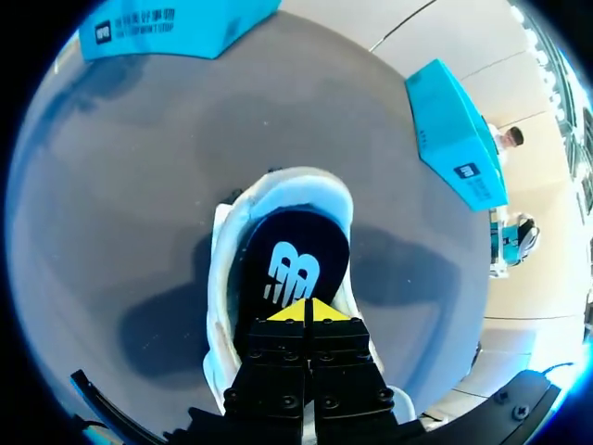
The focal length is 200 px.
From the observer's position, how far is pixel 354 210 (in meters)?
0.237

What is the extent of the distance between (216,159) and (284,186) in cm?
13.5

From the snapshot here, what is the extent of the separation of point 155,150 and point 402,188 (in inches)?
13.55

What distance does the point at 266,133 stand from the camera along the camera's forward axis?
0.199m

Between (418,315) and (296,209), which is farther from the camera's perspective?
(418,315)

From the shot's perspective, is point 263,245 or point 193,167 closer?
point 263,245

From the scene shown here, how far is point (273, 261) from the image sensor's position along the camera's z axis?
9.7 cm

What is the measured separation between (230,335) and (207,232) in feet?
0.351

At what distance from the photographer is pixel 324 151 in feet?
0.753

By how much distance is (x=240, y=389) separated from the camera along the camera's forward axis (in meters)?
0.047

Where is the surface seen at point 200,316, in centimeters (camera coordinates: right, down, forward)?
(-10.1, 8.2, 14.7)

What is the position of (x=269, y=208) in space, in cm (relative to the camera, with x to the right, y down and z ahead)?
(-1.8, -0.9, 8.6)

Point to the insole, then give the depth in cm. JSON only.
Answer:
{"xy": [292, 255], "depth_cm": 9.7}

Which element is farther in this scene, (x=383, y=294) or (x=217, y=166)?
(x=383, y=294)

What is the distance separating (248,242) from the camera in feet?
0.313

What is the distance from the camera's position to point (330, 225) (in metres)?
0.092

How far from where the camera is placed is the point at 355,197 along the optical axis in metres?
0.241

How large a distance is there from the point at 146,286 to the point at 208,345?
0.264ft
